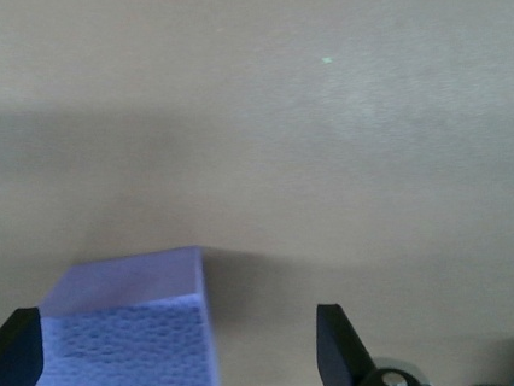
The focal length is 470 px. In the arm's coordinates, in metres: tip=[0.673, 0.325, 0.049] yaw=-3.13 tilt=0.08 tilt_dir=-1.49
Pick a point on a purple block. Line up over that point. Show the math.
Purple block: at (138, 341)
Where the gripper would land: (179, 314)
Offset right in the picture ≈ -0.014 m
Offset up in the picture ≈ -0.007 m
Picture right, in the arm's axes = (cos(yaw), sin(yaw)) = (cos(-3.13), sin(-3.13)) = (-1.000, -0.012)
Picture up, in the arm's axes = (-sin(yaw), cos(yaw)) = (0.012, -1.000)
Move = offset right * picture right + offset up * picture up = -0.014 * (-1.000, -0.012) + (-0.007) * (0.012, -1.000) = (0.014, 0.007) m
New position = tip + move = (0.673, 0.325) + (0.014, 0.007) = (0.687, 0.332) m
Length of the move = sqrt(0.014^2 + 0.007^2) = 0.016 m
Lined up already (within 0.02 m)? 0.016 < 0.02, so yes
